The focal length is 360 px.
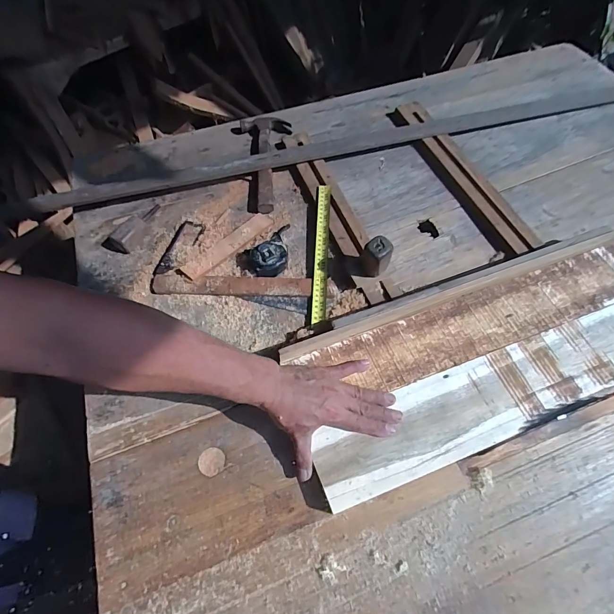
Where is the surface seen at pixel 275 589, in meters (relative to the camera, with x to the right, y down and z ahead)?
(-0.036, 0.325, 0.418)

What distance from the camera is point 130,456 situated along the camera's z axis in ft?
1.608

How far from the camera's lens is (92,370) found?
308 mm

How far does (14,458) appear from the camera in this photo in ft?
3.491

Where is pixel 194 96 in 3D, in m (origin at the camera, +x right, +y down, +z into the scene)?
(-0.559, -1.050, 1.809)

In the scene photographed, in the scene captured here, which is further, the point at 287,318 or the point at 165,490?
the point at 287,318

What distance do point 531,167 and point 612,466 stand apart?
571mm

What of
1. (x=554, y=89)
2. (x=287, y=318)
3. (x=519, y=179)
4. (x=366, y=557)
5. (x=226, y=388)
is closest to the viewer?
(x=226, y=388)

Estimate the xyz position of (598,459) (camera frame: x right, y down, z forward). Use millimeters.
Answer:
(391, 204, 487)

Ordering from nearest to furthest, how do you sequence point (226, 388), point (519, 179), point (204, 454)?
1. point (226, 388)
2. point (204, 454)
3. point (519, 179)

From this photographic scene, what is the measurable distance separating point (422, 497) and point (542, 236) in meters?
0.517

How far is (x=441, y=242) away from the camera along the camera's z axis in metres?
0.661

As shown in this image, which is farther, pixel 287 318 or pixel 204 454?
pixel 287 318

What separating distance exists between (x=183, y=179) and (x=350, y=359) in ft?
1.587

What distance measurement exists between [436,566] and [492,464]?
14.5 cm

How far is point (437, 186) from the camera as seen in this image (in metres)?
0.734

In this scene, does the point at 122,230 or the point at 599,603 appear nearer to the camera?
the point at 599,603

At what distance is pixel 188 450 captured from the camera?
490mm

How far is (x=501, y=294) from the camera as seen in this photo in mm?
571

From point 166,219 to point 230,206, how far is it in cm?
12.4

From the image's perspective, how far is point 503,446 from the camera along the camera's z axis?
0.492m

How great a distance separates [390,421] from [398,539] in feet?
0.452

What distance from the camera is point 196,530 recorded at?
1.466 ft
